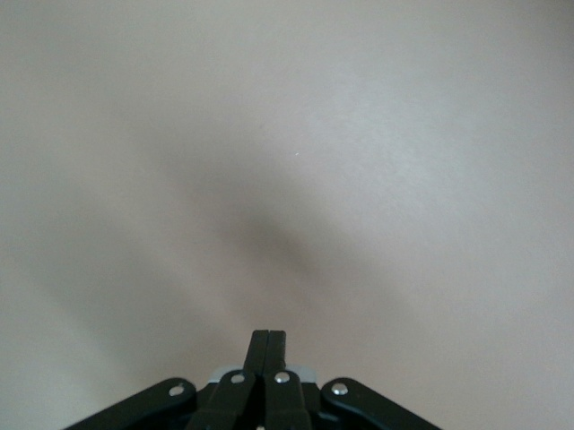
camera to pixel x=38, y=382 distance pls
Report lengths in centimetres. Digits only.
41.8

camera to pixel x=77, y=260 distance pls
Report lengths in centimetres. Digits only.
38.7

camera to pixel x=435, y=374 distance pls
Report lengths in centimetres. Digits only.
35.8

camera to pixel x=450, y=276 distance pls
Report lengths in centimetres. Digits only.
34.1

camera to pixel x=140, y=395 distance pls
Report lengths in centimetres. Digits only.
10.7

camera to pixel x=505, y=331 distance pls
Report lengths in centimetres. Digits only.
34.3

